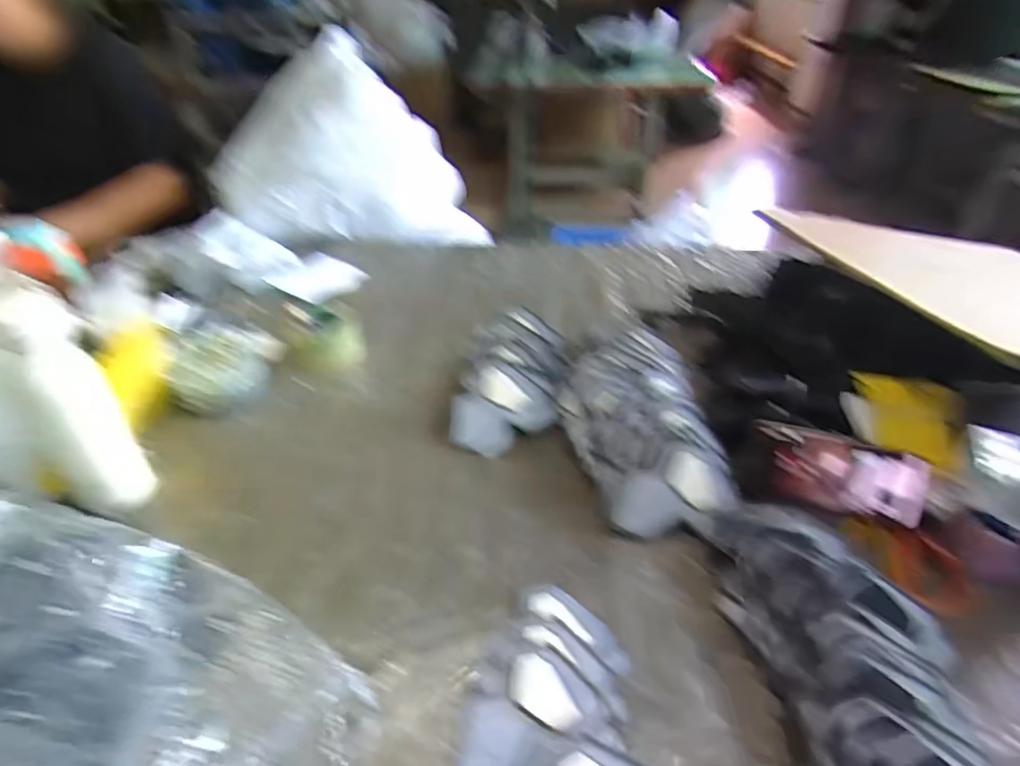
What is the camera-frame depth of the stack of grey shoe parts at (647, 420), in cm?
69.0
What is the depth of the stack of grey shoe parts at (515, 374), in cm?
73.6
